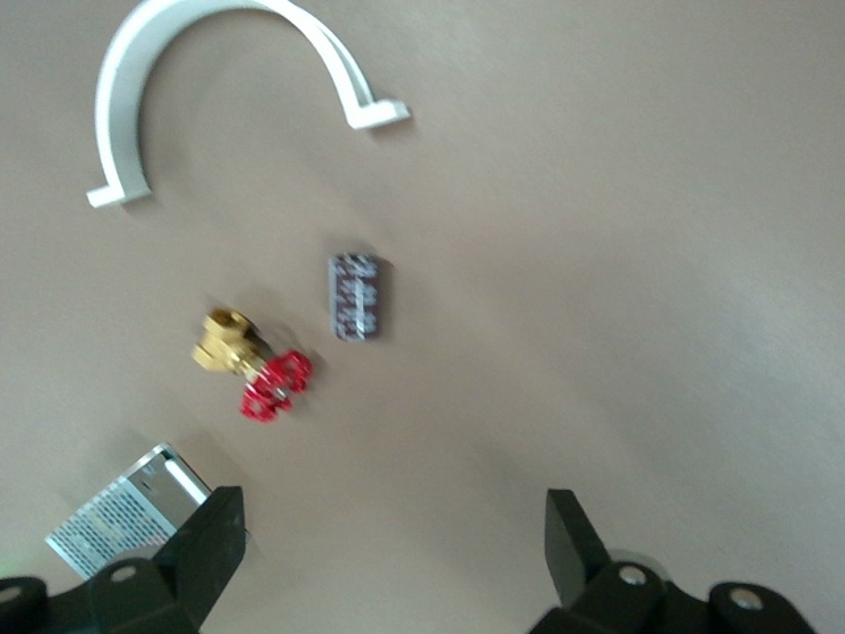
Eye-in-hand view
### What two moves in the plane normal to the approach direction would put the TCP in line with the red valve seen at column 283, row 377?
left by 0.076 m, then up by 0.017 m

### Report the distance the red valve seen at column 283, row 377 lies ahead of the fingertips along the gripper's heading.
0.143 m

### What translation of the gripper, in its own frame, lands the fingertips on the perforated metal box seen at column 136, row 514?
left by 0.198 m, then down by 0.093 m, then forward by 0.192 m

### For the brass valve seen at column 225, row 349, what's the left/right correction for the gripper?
left by 0.117 m

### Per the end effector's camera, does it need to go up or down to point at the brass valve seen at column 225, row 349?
up

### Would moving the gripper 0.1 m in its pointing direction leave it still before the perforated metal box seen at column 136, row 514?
yes

